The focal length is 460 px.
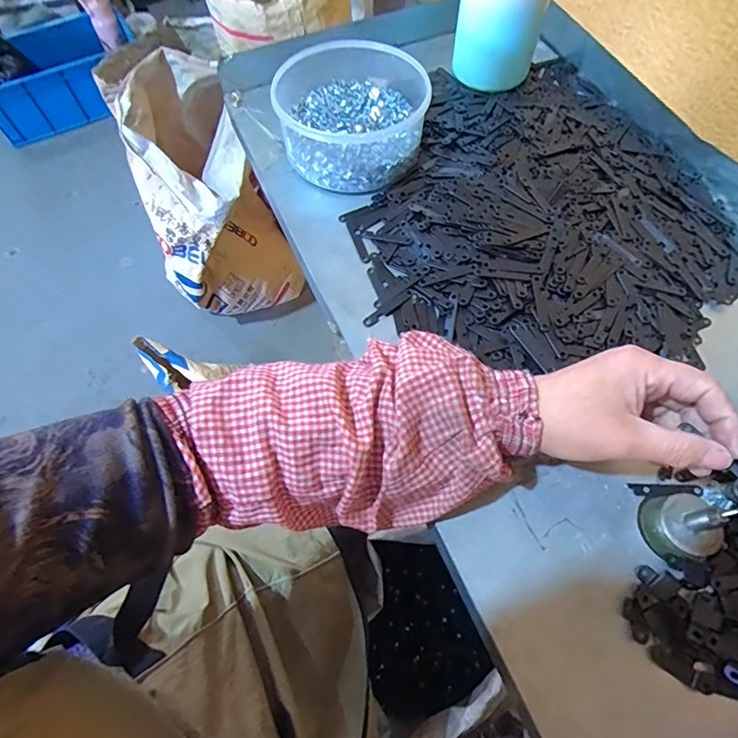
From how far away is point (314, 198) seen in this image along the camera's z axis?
0.47 meters

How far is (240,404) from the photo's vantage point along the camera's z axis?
29.4 cm

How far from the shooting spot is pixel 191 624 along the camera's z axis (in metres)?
0.43

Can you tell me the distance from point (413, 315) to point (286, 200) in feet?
0.62

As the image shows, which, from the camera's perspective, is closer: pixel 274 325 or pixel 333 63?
pixel 333 63

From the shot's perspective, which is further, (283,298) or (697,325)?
(283,298)

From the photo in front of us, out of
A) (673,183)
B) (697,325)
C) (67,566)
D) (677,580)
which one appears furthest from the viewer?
(673,183)

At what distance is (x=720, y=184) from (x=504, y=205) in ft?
0.73

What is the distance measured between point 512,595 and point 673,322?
0.858ft

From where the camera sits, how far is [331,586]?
558 mm

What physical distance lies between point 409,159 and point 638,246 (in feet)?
0.76

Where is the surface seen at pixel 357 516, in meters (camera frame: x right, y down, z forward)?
(-0.007, 0.098, 0.308)

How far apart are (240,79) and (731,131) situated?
3.893ft

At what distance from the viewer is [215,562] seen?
1.676ft

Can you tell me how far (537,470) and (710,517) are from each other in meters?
0.10

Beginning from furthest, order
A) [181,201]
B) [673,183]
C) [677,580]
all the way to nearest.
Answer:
[181,201]
[673,183]
[677,580]

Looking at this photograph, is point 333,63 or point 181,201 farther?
point 181,201

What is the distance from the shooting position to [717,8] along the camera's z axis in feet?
3.42

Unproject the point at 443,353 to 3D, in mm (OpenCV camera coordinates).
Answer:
(50, -10, 311)

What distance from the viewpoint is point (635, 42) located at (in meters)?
1.25

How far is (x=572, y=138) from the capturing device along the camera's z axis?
1.583ft

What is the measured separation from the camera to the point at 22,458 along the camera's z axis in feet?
0.75

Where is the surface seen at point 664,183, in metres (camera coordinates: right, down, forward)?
(0.290, -0.182, 0.454)
